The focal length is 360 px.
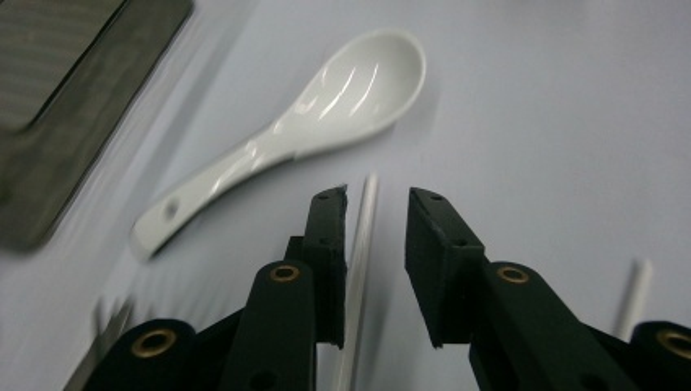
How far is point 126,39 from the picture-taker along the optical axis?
0.152 metres

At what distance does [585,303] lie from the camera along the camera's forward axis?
0.124m

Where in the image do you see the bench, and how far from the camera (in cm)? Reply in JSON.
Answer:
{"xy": [556, 123], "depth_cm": 15.5}

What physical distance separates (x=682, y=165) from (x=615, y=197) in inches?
1.34

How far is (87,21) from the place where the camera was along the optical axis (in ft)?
0.440

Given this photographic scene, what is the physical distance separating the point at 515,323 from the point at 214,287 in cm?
10.6

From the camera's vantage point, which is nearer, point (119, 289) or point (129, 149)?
point (119, 289)

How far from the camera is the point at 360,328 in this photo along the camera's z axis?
122mm

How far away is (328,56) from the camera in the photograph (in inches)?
6.85

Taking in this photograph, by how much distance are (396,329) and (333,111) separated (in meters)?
0.090

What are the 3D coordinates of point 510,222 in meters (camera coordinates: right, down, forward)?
(0.064, 0.010, 0.137)

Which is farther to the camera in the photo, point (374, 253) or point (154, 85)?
point (154, 85)

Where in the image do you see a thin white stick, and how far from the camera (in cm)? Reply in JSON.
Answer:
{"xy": [359, 269], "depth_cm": 13.1}

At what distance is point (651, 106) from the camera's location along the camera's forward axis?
0.157 meters

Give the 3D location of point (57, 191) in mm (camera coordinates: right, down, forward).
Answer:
(-112, -2, 136)

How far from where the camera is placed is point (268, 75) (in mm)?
170

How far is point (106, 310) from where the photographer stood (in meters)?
0.127

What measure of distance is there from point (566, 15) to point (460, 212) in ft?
0.421

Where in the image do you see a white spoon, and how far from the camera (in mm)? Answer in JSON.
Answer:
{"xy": [326, 114], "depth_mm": 150}

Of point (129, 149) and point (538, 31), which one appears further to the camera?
point (538, 31)
